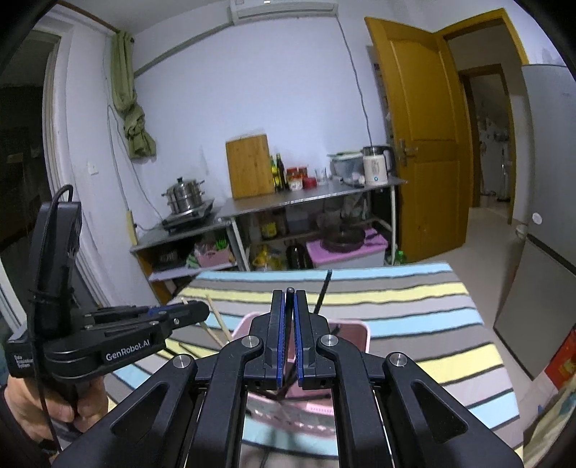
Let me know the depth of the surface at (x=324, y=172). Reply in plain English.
The camera is separated from the surface at (x=324, y=172) by 5.1 ft.
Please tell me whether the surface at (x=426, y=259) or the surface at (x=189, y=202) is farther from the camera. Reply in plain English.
Of the surface at (x=426, y=259) and the surface at (x=189, y=202), the one sitting further away is the surface at (x=426, y=259).
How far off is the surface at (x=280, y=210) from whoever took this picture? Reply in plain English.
The z-distance from the camera to the surface at (x=280, y=210) is 5.2 ft.
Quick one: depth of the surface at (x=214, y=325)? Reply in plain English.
Along the camera's viewing axis, the surface at (x=214, y=325) is 1.4 ft out.
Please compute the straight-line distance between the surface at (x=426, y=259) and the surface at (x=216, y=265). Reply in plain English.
A straight line from the surface at (x=426, y=259) to the surface at (x=216, y=265) would be 5.3 ft long.
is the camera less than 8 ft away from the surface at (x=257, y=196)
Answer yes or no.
yes
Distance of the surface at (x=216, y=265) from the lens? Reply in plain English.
From where the picture was taken, the surface at (x=216, y=265) is about 4.3 ft away.
